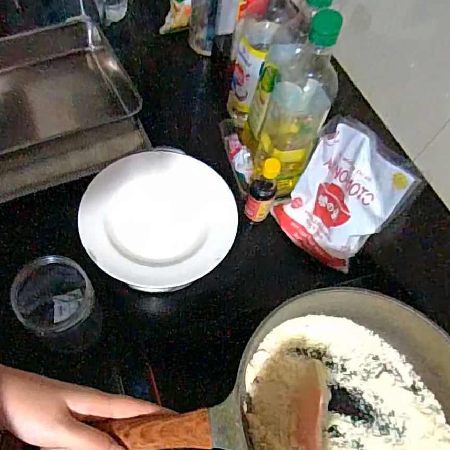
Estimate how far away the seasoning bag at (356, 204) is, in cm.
57.9
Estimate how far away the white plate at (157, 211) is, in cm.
56.1
